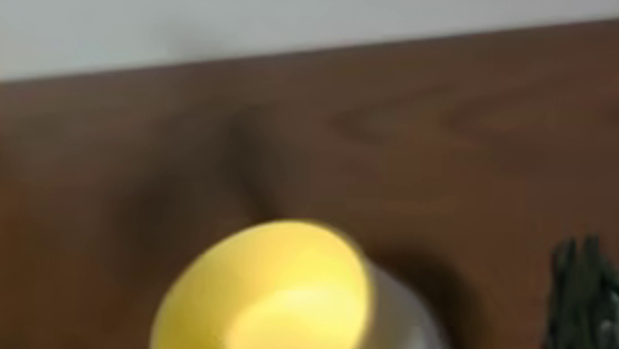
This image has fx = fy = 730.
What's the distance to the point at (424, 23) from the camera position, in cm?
Approx. 64.8 centimeters.

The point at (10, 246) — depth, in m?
Approx. 0.670 meters.

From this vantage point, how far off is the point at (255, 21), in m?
Approx. 0.717 meters.

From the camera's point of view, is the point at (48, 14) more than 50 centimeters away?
Yes.

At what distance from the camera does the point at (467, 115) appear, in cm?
Approx. 55.4 centimeters.

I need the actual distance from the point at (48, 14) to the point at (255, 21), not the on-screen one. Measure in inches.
Approx. 11.4 inches.

